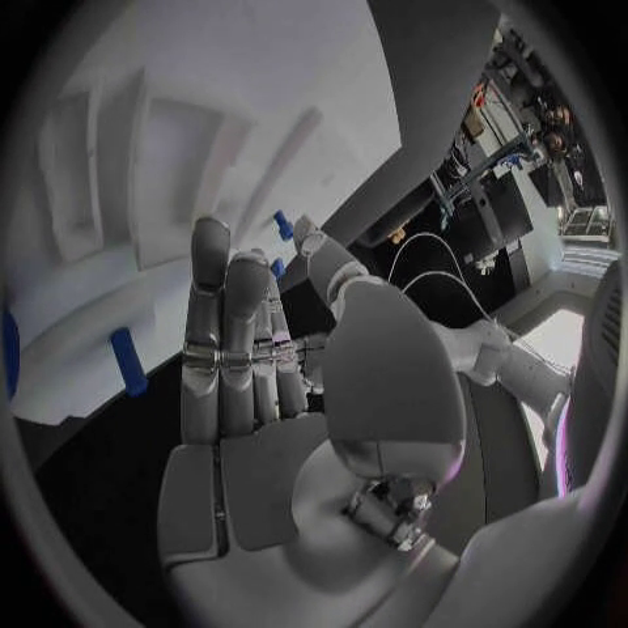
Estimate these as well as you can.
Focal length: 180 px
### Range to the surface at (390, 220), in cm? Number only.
121.7

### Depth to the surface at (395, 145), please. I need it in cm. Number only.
15.8

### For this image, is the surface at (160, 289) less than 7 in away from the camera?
yep

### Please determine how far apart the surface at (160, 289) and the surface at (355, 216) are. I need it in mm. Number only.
354

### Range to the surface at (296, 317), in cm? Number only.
109.5

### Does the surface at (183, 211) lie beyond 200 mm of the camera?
nope

